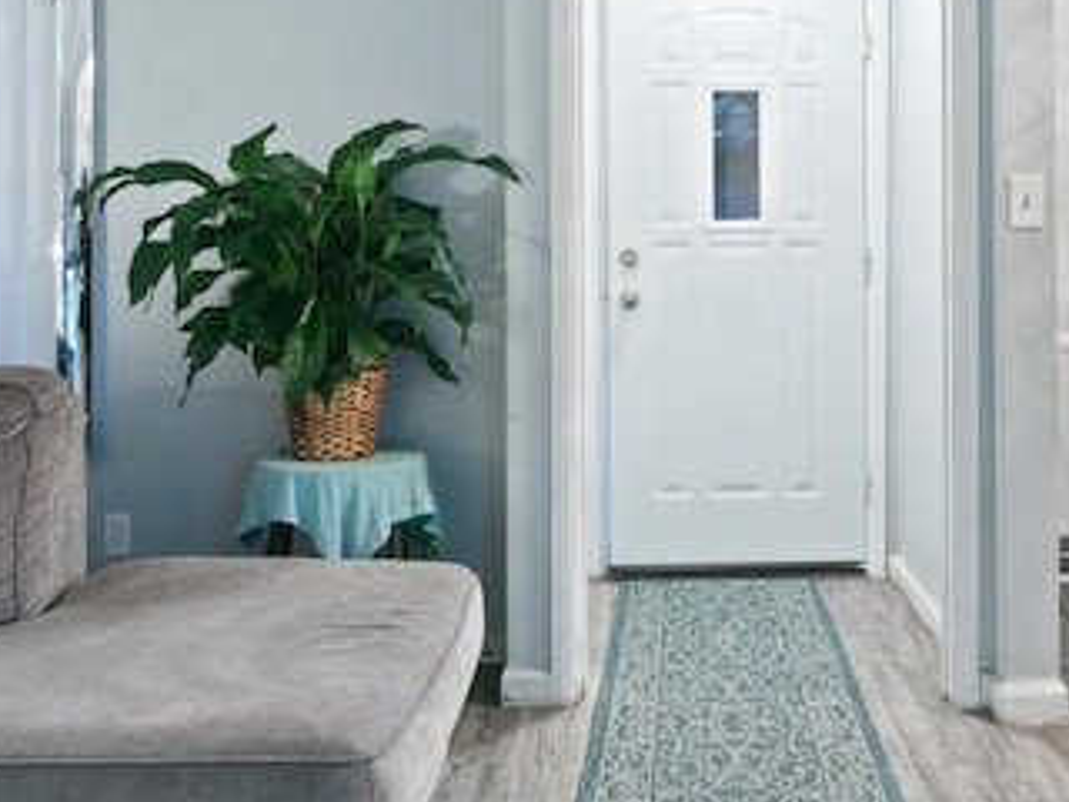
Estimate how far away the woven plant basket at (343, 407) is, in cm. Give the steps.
Edges: (285, 409), (382, 409)
Real span ≈ 22.2 cm
Apparent span = 382 - 285 = 97 px
Focal length ≈ 1310 px
Distance from the camera = focal length · real span / apparent span = 1310 · 22.2 / 97 = 299.8 cm
